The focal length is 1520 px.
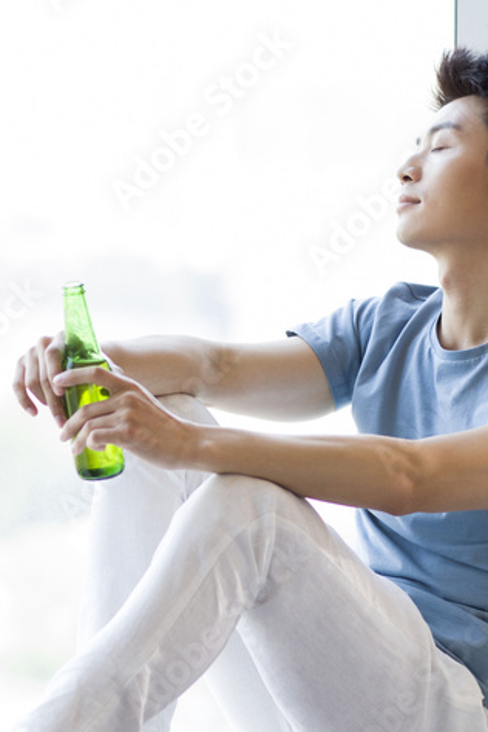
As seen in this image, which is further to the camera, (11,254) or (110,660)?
(11,254)

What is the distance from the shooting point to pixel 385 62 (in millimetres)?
2374

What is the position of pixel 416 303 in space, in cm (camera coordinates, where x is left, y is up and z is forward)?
(-25, 9, 222)

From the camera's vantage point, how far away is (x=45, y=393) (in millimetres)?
1824

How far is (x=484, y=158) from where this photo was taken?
2098 millimetres

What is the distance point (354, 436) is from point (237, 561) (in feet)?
0.71

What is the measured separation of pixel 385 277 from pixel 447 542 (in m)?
0.61

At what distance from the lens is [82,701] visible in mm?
1539

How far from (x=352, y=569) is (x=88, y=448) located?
333 millimetres

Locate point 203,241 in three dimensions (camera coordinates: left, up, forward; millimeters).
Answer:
(58, 177, 2189)

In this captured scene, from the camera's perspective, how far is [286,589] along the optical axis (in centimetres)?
166

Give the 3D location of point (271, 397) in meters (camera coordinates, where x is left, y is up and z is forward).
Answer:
(-0.04, -0.04, 2.14)

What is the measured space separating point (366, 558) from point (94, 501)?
1.50 feet

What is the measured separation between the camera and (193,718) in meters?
2.20

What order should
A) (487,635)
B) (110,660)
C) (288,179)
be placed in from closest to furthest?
1. (110,660)
2. (487,635)
3. (288,179)

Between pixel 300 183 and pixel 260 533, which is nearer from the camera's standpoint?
pixel 260 533

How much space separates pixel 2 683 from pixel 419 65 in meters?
1.15

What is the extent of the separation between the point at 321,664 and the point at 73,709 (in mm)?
308

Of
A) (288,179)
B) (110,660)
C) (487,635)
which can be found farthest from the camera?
(288,179)

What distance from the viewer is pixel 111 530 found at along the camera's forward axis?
177 cm

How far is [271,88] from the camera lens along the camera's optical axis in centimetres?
224

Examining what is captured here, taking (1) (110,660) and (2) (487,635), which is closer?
(1) (110,660)

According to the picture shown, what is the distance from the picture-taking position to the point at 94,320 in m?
2.09
